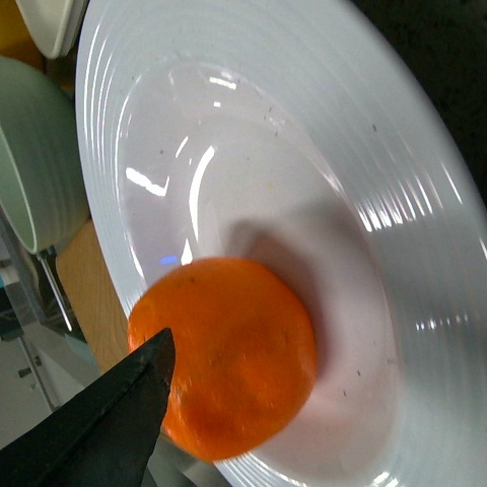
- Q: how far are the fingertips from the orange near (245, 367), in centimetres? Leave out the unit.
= 3.7
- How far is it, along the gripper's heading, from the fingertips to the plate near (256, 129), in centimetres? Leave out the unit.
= 6.1
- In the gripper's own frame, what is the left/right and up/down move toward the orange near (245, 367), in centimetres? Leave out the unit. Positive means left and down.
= [+2.5, +2.5]
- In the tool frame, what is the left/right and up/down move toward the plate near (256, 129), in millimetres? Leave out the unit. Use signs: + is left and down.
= [+22, -37]
